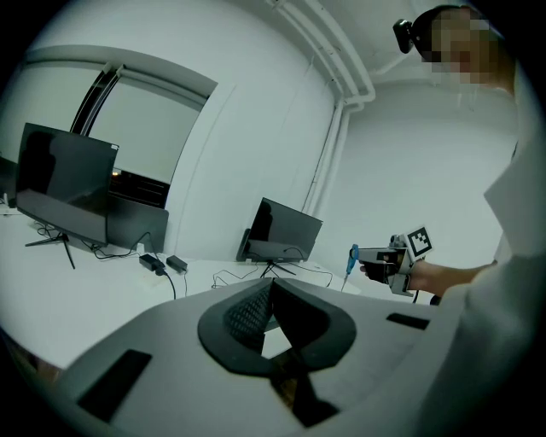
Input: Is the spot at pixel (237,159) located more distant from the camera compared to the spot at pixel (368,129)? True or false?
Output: False.
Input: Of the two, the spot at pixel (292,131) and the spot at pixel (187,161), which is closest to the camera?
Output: The spot at pixel (187,161).
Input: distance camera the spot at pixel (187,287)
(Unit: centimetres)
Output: 44.4 cm.
